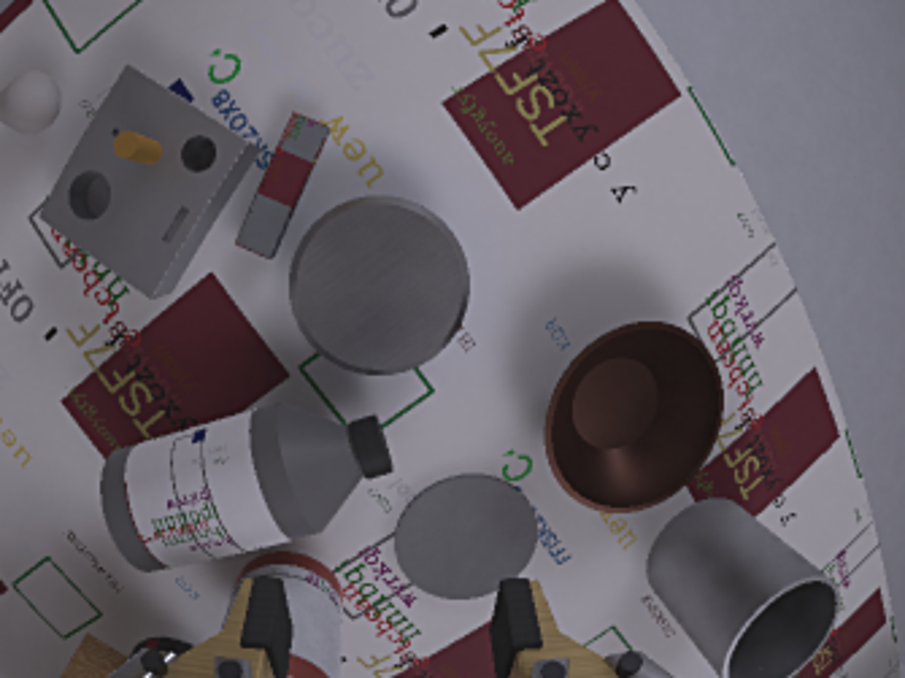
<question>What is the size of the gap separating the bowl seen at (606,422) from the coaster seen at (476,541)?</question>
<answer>about 3.3 centimeters</answer>
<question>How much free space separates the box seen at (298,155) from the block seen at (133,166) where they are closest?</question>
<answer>about 0.9 centimeters</answer>
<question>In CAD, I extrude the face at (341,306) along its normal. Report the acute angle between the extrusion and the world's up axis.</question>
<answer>about 0°</answer>
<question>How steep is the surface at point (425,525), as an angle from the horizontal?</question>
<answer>about 0°</answer>
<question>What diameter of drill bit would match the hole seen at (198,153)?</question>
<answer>about 1.8 centimeters</answer>
